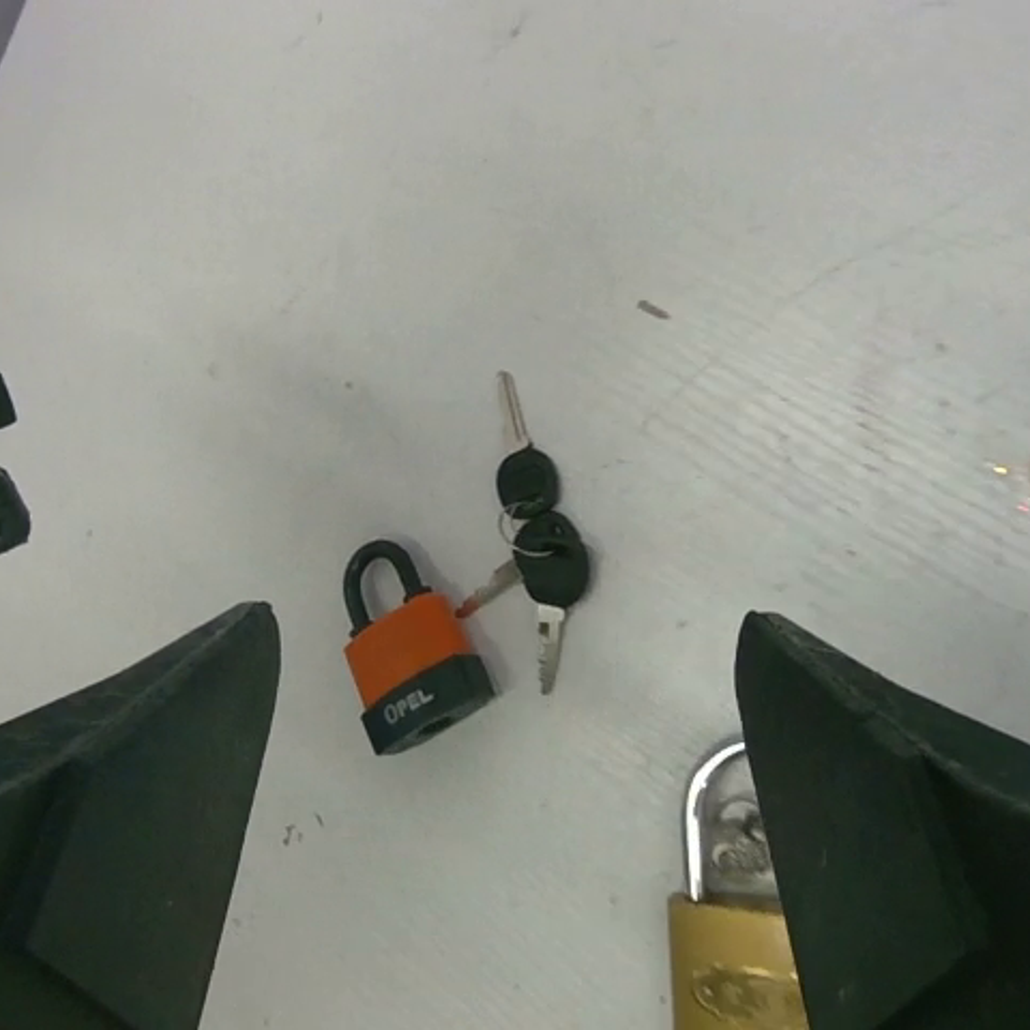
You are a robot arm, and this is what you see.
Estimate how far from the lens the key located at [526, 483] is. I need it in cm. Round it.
32 centimetres.

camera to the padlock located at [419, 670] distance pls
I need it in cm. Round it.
31 centimetres.

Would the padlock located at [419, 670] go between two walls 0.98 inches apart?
No.

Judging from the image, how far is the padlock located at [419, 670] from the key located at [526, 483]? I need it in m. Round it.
0.07 metres.

